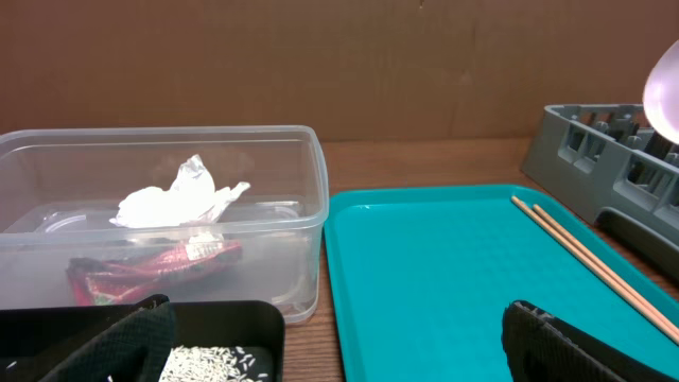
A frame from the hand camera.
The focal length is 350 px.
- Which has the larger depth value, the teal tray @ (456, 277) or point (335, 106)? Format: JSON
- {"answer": "point (335, 106)"}
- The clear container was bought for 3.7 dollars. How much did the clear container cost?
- 3.7 dollars
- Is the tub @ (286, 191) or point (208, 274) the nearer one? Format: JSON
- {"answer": "point (208, 274)"}
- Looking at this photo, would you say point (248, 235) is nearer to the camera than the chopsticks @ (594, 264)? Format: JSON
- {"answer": true}
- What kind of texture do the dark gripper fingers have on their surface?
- Fine ridges
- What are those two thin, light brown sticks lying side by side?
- Chopsticks
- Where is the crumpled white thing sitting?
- It is inside the clear plastic container.
